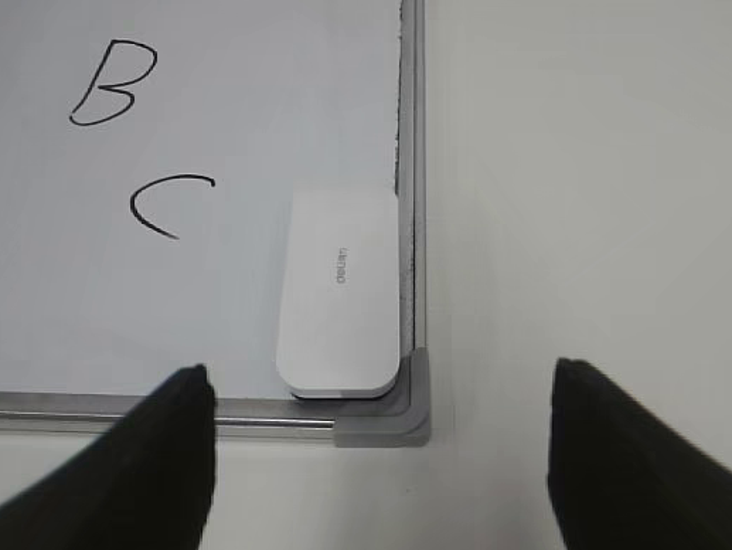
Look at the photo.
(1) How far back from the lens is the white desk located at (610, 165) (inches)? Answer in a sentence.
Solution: I'd say 18.0 inches.
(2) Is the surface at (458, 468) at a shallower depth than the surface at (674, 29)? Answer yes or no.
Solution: Yes.
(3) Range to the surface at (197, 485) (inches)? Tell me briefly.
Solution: Roughly 4.3 inches from the viewpoint.
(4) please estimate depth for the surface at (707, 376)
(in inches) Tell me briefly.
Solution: Looks like 14.4 inches.
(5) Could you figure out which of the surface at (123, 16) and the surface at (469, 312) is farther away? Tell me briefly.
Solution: Looks like the surface at (123, 16).
